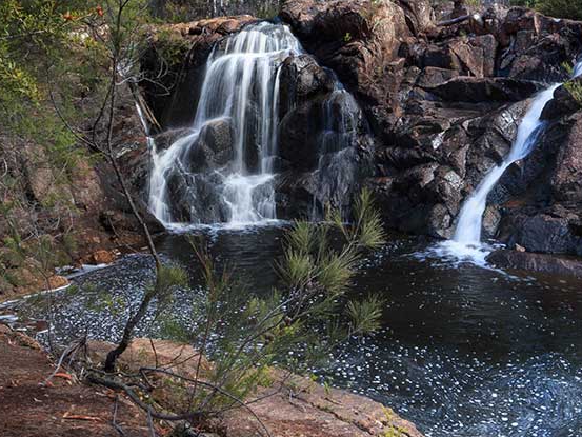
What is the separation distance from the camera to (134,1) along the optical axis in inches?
197

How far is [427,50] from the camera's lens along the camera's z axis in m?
17.2

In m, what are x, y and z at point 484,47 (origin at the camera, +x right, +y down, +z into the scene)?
(5.30, -4.69, 16.73)

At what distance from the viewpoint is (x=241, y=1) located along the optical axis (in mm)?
29287

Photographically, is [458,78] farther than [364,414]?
Yes

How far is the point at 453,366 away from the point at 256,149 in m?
11.2

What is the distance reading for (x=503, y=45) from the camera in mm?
16771

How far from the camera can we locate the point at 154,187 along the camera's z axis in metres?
16.0

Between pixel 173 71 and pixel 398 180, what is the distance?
7.42 metres

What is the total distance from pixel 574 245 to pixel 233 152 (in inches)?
368

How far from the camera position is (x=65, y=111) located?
215 inches

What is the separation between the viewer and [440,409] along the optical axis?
5.61 metres

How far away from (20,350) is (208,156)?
11.7 meters

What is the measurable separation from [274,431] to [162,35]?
44.6 feet

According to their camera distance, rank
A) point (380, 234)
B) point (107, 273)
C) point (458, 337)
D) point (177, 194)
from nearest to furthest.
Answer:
1. point (380, 234)
2. point (458, 337)
3. point (107, 273)
4. point (177, 194)

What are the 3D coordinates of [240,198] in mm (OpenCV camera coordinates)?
(-1149, -492, 16138)

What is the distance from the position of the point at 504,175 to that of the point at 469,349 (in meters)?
6.75

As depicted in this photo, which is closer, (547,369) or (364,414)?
(364,414)

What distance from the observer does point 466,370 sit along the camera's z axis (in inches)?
253

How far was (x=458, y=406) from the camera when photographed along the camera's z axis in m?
5.63

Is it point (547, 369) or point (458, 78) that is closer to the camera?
point (547, 369)

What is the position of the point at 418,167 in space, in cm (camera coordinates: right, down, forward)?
(294, -116, 1431)

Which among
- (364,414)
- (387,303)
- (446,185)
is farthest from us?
(446,185)
